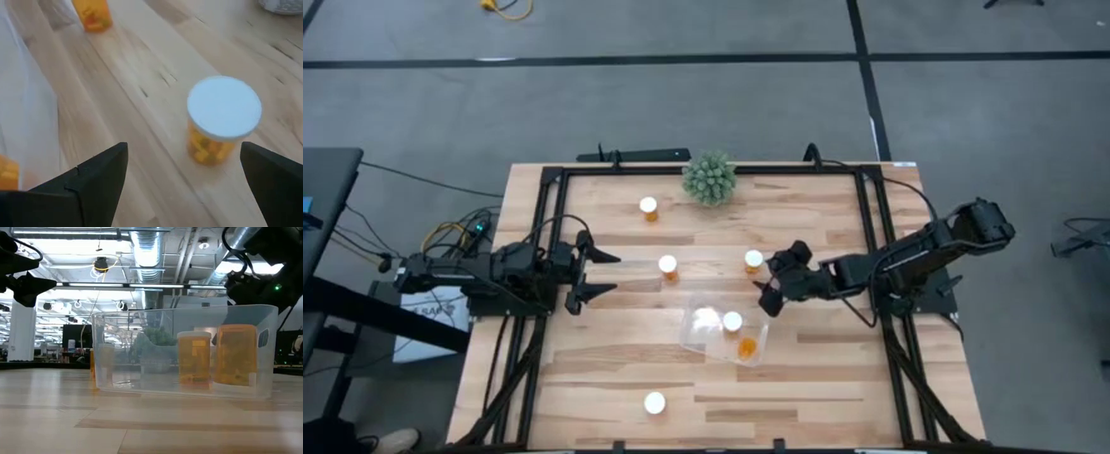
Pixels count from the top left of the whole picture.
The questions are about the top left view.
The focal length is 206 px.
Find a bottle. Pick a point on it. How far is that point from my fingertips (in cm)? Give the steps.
Where the fingertips would meet: pixel (186, 150), depth ~ 10.9 cm
Bottle: pixel (223, 116), depth ~ 12.3 cm
Ahead = object depth - fingertip depth = 12.3 - 10.9 = 1.4 cm
Right of the fingertips ~ 2.4 cm
Down from the fingertips ~ -1.8 cm
Total distance = sqrt(ahead**2 + right**2 + down**2) = sqrt(1.4**2 + 2.4**2 + (-1.8)**2) = 3.3 cm
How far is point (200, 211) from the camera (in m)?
0.154
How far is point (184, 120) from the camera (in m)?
0.194
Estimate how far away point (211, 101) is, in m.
0.128
